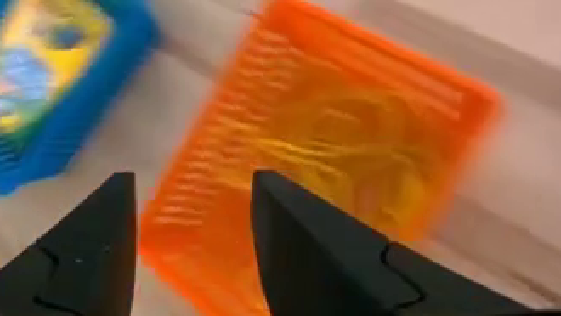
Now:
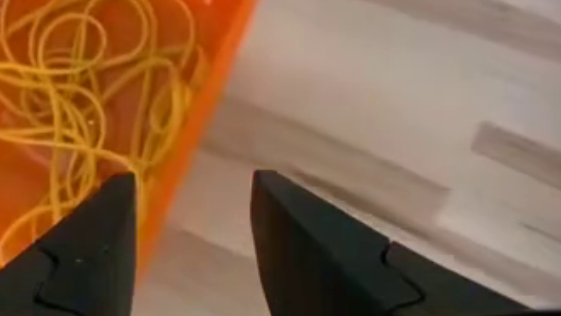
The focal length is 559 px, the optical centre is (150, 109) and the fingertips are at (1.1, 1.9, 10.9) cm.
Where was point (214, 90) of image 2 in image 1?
[446, 190]
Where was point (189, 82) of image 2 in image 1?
[424, 179]
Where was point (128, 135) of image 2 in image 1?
[367, 212]
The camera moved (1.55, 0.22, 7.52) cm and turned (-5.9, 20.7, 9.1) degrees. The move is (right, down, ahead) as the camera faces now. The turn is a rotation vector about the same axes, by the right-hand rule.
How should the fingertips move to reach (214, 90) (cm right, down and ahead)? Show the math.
Same point in image 1: (446, 190)
Lens distortion: small, but the parallax is too slight for a reliable depth
Estimated depth ≈ 17.9 cm
Right of the camera = (x - centre x) · depth / focal length = (214 - 150) · 17.9 / 559 = 2.0 cm
Down from the camera = (y - centre y) · depth / focal length = (90 - 109) · 17.9 / 559 = -0.6 cm
From the fingertips = (right, down, depth) - fingertips = (2.0, -0.6, 17.9) - (1.1, 1.9, 10.9) = (0.9, -2.5, 7.0) cm
Between the fingers? no
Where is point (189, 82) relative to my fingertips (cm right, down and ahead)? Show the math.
Same point in image 1: (424, 179)
Lens distortion: small, but the parallax is too slight for a reliable depth
Estimated depth ≈ 22.3 cm
Right of the camera = (x - centre x) · depth / focal length = (189 - 150) · 22.3 / 559 = 1.6 cm
Down from the camera = (y - centre y) · depth / focal length = (82 - 109) · 22.3 / 559 = -1.1 cm
From the fingertips = (right, down, depth) - fingertips = (1.6, -1.1, 22.3) - (1.1, 1.9, 10.9) = (0.5, -3.0, 11.4) cm
Between the fingers? no
